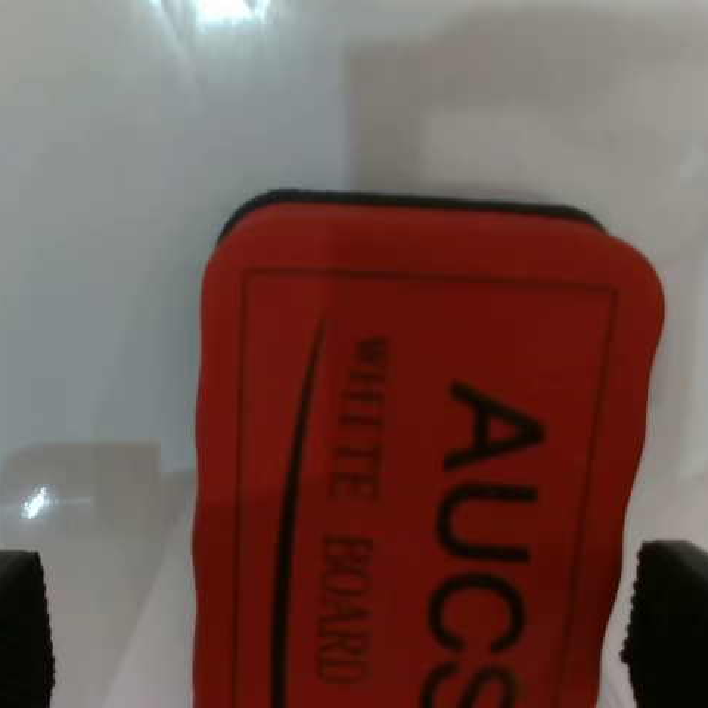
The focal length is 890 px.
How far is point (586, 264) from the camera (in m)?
0.103
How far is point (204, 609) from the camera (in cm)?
11.7
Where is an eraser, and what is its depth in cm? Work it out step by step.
Pixel: (421, 444)
Opposite edges: (196, 446), (637, 468)
Span in the image = √((637 − 196)² + (468 − 446)²) = 442 px
Actual span ≈ 5.4 cm
Depth = focal length × actual span ÷ span in the image = 890 × 5.4 ÷ 442 = 10.9 cm
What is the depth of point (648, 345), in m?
0.105
